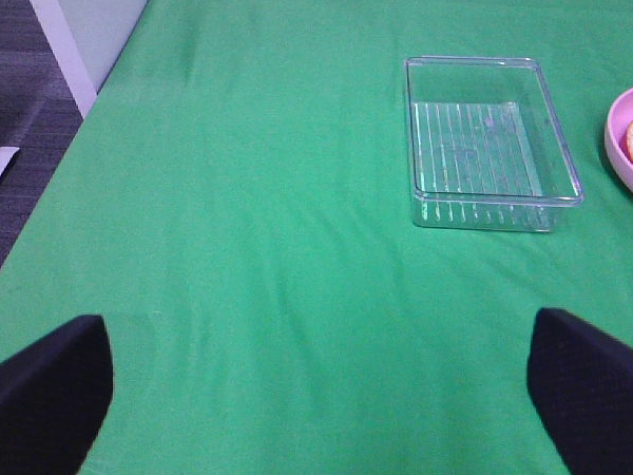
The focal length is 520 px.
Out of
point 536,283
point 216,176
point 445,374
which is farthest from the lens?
point 216,176

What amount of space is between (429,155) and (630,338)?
229 mm

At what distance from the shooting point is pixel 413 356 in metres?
0.383

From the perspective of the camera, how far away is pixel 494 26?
647mm

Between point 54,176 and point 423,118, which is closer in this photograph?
point 54,176

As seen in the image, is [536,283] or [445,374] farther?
[536,283]

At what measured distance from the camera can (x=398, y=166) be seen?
0.500 metres

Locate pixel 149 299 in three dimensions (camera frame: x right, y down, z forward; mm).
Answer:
(-131, 48, 412)

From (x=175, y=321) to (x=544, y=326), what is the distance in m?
0.329

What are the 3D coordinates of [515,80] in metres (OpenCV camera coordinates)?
(0.205, -0.162, 0.533)

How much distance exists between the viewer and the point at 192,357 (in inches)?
15.10

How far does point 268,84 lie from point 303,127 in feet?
0.269

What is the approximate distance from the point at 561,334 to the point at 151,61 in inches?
23.51

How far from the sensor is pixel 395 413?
0.359 m

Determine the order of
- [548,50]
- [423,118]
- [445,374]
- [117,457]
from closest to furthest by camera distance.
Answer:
1. [117,457]
2. [445,374]
3. [423,118]
4. [548,50]

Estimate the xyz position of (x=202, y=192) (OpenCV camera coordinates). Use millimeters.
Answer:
(-106, -42, 480)

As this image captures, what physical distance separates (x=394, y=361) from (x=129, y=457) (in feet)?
0.611

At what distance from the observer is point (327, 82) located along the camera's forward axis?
0.579 m

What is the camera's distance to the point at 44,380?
0.311 feet

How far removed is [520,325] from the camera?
398mm

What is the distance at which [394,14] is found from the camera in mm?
667

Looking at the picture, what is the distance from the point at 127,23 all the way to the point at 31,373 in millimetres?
639

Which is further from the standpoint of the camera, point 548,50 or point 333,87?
point 548,50
